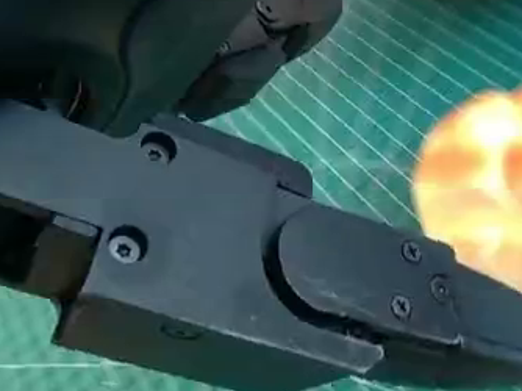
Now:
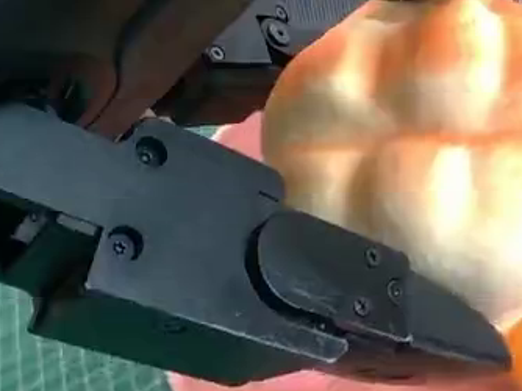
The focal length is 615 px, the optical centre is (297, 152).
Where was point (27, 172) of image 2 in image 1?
on the gripper
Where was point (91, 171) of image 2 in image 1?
on the gripper
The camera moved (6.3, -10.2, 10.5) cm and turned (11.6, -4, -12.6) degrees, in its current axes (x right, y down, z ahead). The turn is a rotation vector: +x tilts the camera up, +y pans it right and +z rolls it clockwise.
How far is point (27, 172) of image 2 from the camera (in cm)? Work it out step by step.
Match in image 1: it moves with the camera, so can't triangulate
Depth ≈ 6.4 cm
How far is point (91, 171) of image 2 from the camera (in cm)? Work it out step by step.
Match in image 1: it moves with the camera, so can't triangulate
Depth ≈ 6.8 cm
